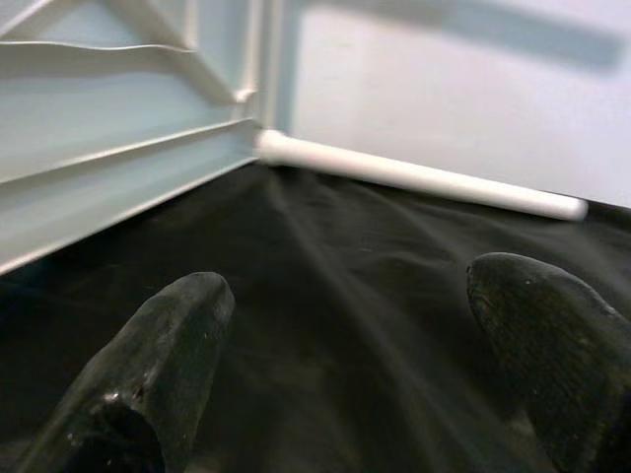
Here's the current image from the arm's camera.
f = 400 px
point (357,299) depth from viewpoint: 26 cm
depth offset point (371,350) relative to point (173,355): 15 cm
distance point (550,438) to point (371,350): 15 cm
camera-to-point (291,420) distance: 17 cm
